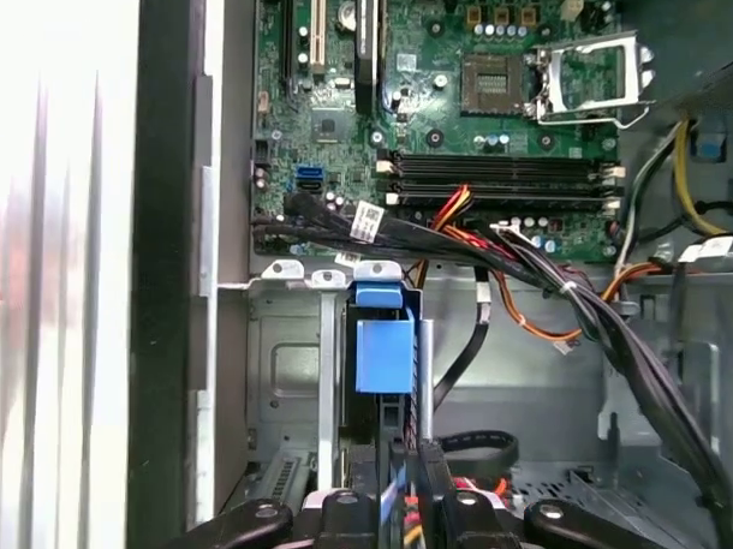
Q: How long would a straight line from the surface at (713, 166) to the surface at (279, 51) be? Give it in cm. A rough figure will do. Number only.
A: 31
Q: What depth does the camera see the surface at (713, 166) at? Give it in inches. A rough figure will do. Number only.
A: 13
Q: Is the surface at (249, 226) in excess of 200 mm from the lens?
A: Yes
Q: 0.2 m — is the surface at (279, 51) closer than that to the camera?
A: No
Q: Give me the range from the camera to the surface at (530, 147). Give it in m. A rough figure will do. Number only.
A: 0.32
